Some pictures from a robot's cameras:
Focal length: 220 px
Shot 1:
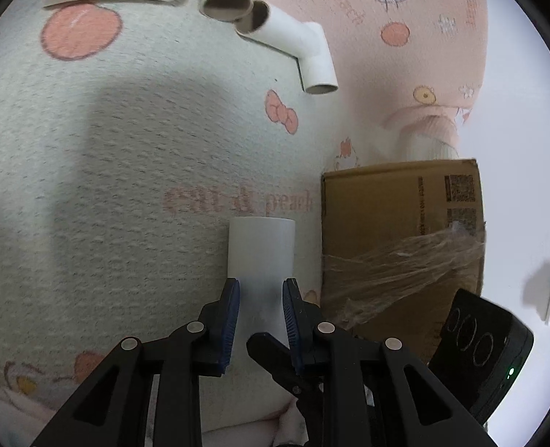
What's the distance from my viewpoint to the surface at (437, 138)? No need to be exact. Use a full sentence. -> Measured from the camera, the surface at (437, 138) is 0.41 m away.
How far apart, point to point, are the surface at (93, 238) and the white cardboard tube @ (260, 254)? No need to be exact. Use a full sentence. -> The direct distance between the surface at (93, 238) and the white cardboard tube @ (260, 254) works out to 0.09 m.
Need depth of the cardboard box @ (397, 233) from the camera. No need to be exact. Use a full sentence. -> The depth of the cardboard box @ (397, 233) is 0.21 m.
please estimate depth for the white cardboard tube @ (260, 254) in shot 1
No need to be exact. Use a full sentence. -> The white cardboard tube @ (260, 254) in shot 1 is at a depth of 0.13 m.
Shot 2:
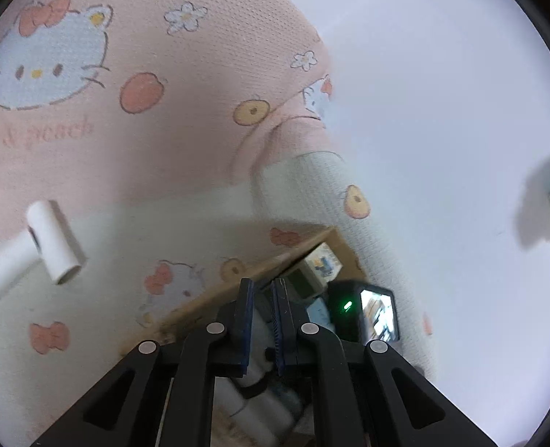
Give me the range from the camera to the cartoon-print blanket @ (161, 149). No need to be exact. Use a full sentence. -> The range from the camera to the cartoon-print blanket @ (161, 149) is 0.32 m.
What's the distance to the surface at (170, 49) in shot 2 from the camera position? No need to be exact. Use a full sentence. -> From where the picture was taken, the surface at (170, 49) in shot 2 is about 0.21 m away.
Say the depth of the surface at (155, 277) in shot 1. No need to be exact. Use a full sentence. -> The estimated depth of the surface at (155, 277) in shot 1 from the camera is 0.11 m.
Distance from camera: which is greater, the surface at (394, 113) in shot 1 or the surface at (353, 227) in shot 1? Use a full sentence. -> For the surface at (394, 113) in shot 1 versus the surface at (353, 227) in shot 1, the deeper object is the surface at (394, 113) in shot 1.
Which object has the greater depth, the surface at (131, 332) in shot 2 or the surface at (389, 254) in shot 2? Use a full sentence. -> Depth comparison of the surface at (131, 332) in shot 2 and the surface at (389, 254) in shot 2: the farther is the surface at (389, 254) in shot 2.
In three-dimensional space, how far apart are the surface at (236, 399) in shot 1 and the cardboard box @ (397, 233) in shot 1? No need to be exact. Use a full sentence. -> The straight-line distance between the surface at (236, 399) in shot 1 and the cardboard box @ (397, 233) in shot 1 is 0.23 m.
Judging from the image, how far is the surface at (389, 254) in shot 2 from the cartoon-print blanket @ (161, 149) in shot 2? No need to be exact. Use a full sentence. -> The direct distance between the surface at (389, 254) in shot 2 and the cartoon-print blanket @ (161, 149) in shot 2 works out to 0.41 m.
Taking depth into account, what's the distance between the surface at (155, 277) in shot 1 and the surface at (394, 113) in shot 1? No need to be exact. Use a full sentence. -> Measured in 3D, the distance from the surface at (155, 277) in shot 1 to the surface at (394, 113) in shot 1 is 0.61 m.
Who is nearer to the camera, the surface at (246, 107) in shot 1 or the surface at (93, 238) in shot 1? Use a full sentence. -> Between the surface at (246, 107) in shot 1 and the surface at (93, 238) in shot 1, the one more in the foreground is the surface at (93, 238) in shot 1.
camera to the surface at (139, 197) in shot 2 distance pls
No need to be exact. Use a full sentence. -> Measured from the camera, the surface at (139, 197) in shot 2 is 0.32 m away.
